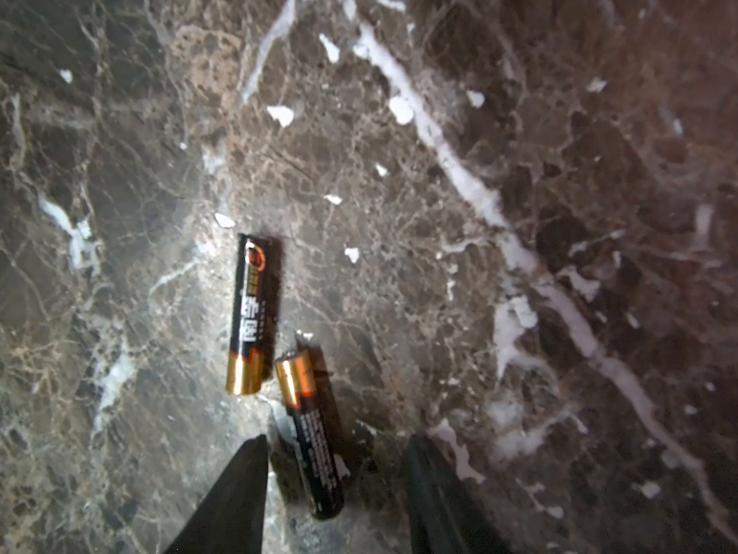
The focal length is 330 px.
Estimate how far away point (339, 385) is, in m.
0.101
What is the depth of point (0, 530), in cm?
11.8
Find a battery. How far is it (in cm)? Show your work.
Position in the image: (293, 366)
Edges: (291, 353), (329, 518)
Size in pixels = sqrt((329 - 291)^2 + (518 - 353)^2) = 169 px
Actual size ≈ 4.6 cm
Distance = focal length * actual size / size in pixels = 330 * 4.6 / 169 = 9.0 cm
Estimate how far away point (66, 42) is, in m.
0.112
